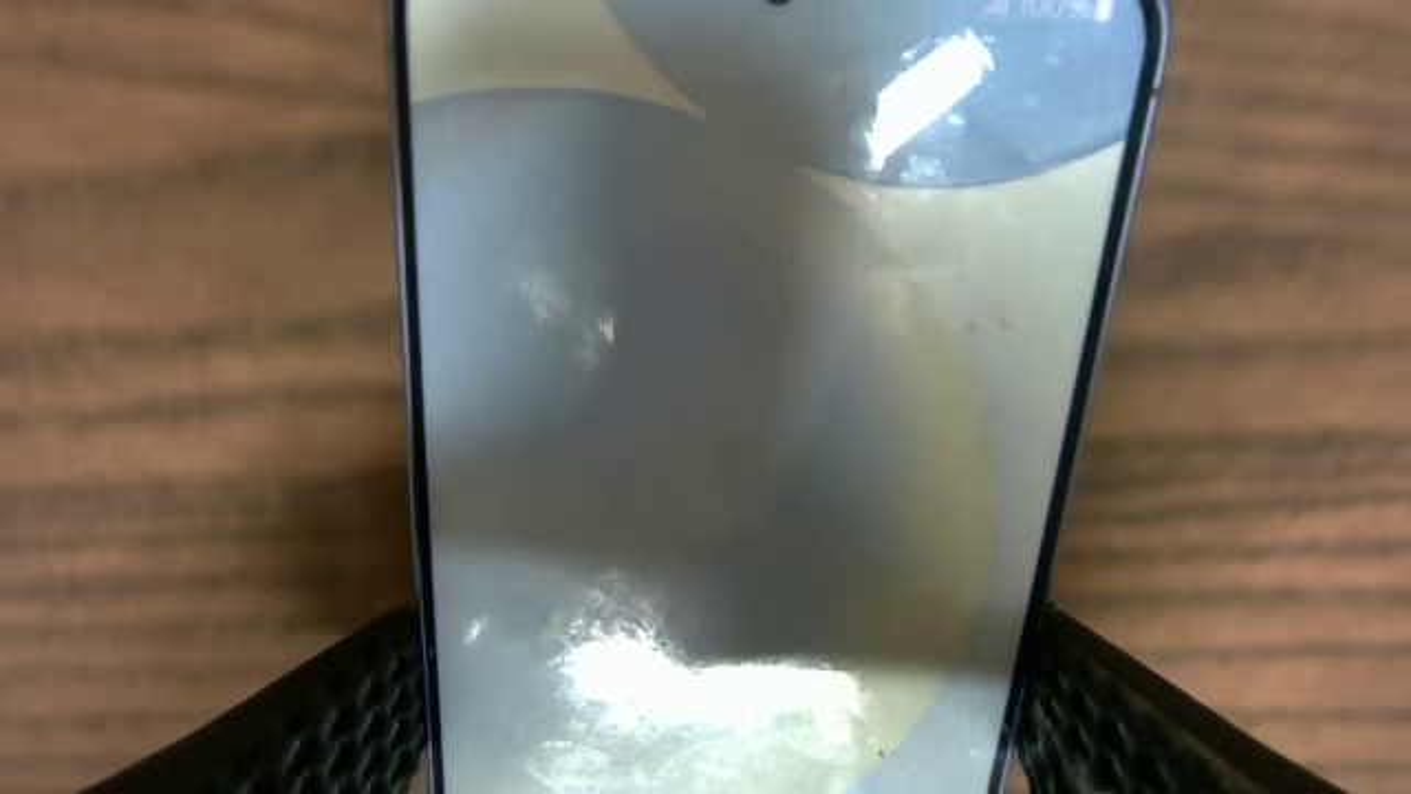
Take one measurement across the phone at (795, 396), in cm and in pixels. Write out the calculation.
True size ~ 8.2 cm
Opposite edges: (408, 396), (1088, 396)
Size in the image = 1088 - 408 = 680 px
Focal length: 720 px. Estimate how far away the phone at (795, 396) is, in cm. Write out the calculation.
Depth = focal length * true size / size in the image = 720 * 8.2 / 680 = 8.7 cm
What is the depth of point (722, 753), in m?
0.097
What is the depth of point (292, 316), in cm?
8.5
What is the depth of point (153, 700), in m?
0.100
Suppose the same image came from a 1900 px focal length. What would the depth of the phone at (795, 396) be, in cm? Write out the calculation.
Depth = focal length * true size / size in the image = 1900 * 8.2 / 680 = 22.9 cm
